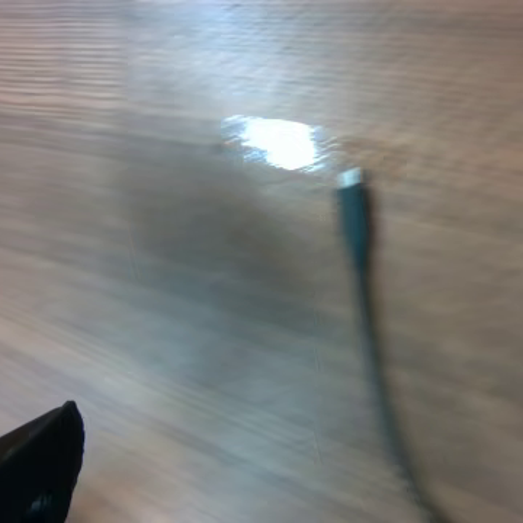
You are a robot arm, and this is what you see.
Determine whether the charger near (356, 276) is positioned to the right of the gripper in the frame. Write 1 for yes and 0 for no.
1
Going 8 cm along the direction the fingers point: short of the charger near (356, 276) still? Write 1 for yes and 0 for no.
1
